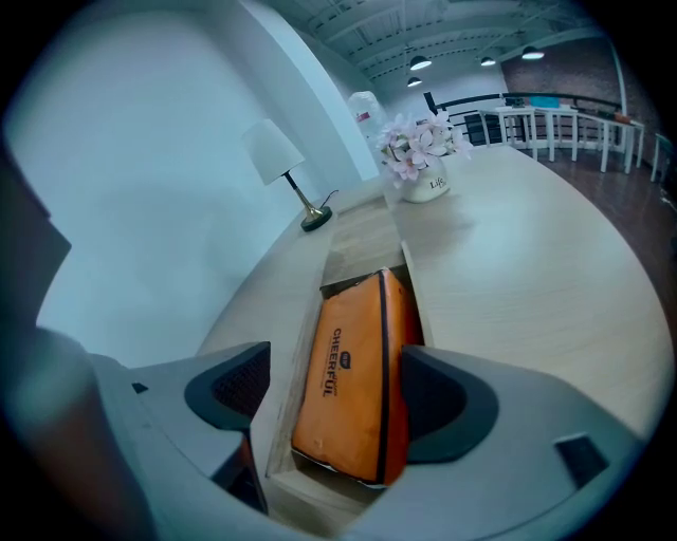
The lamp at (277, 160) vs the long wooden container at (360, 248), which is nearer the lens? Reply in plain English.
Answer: Of the two, the lamp at (277, 160) and the long wooden container at (360, 248), the one nearest the camera is the long wooden container.
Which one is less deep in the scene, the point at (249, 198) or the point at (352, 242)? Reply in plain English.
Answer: Comparing the point at (249, 198) and the point at (352, 242), the smaller distance from the camera belongs to the point at (352, 242).
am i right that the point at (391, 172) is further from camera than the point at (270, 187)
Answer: no
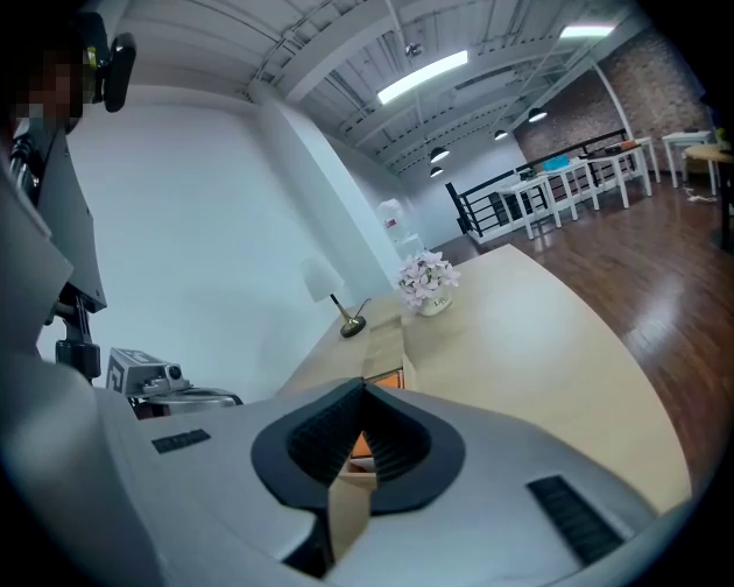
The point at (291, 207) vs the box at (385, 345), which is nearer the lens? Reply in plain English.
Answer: Of the two, the point at (291, 207) and the box at (385, 345), the one nearest the camera is the box at (385, 345).
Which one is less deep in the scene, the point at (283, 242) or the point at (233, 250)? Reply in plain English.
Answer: Comparing the point at (283, 242) and the point at (233, 250), the smaller distance from the camera belongs to the point at (233, 250).
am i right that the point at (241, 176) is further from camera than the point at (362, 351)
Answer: yes
